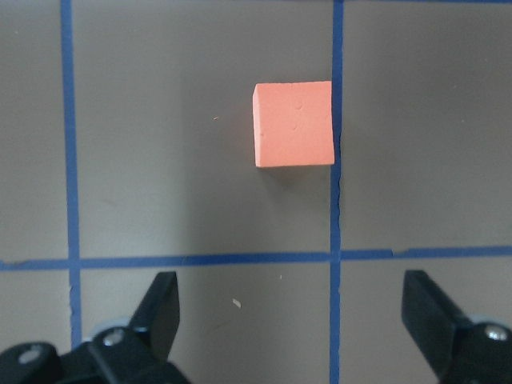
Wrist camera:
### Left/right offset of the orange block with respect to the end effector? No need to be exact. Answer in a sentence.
It comes to 7 mm right.

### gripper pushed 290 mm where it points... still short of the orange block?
no

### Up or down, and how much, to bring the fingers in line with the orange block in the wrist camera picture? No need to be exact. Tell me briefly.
Roughly 71 mm up.

